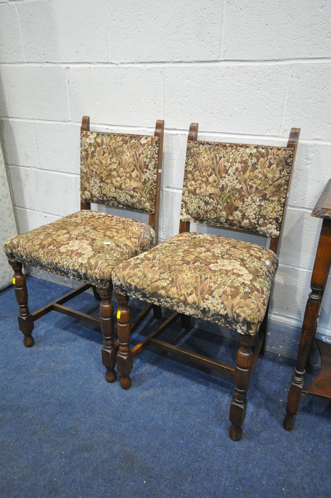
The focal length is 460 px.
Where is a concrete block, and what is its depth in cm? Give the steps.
Pixel: (226, 98)
Opposite edges: (165, 97), (283, 99)
Size in the image = √((283 - 165)² + (99 - 97)²) = 118 px
Physical size ≈ 43.2 cm
Distance = focal length · physical size / size in the image = 460 · 43.2 / 118 = 168.4 cm
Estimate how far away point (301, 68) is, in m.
1.518
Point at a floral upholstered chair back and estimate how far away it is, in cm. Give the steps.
Pixel: (236, 185)
Opposite edges: (184, 181), (287, 189)
Size in the image = √((287 - 184)² + (189 - 181)²) = 103 px
Physical size ≈ 36.7 cm
Distance = focal length · physical size / size in the image = 460 · 36.7 / 103 = 163.9 cm
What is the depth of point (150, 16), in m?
1.672
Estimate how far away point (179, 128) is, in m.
1.781
